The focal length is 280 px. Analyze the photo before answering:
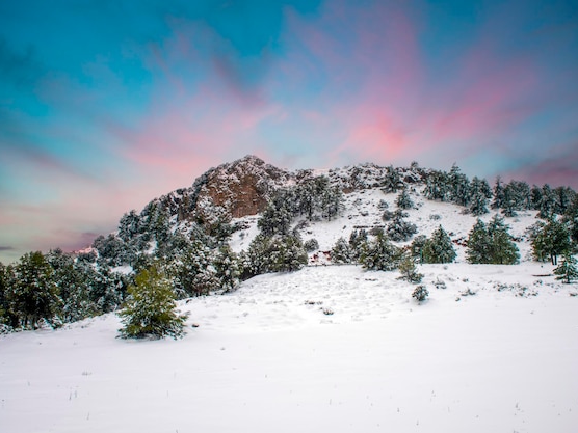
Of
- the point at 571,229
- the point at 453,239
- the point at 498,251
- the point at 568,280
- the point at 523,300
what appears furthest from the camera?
the point at 453,239

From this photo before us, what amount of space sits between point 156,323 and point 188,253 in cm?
2132

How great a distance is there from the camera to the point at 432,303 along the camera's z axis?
73.6 ft

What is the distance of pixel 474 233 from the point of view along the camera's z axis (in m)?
47.6

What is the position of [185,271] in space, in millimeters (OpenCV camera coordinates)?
(-13218, 7066, 36442)

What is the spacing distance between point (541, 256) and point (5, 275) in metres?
70.0

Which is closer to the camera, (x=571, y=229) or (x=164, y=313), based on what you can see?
(x=164, y=313)

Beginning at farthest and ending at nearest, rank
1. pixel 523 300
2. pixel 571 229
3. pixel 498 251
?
pixel 571 229 → pixel 498 251 → pixel 523 300

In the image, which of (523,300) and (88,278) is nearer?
(523,300)

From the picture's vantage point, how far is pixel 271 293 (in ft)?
101

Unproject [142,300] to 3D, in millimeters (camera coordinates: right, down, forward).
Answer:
(-7960, 4601, 15609)

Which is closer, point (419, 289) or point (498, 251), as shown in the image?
point (419, 289)

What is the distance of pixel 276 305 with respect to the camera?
2393cm

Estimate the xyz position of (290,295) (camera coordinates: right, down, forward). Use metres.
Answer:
(0.19, 8.08, 28.70)

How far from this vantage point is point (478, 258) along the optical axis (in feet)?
152

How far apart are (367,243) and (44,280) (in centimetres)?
3271

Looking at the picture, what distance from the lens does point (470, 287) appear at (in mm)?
26523

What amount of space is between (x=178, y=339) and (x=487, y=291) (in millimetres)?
25908

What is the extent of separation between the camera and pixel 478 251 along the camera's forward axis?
46670 mm

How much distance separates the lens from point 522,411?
635 centimetres

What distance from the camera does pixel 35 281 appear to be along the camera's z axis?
1982 centimetres

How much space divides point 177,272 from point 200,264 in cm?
451

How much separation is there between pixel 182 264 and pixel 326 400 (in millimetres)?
33070
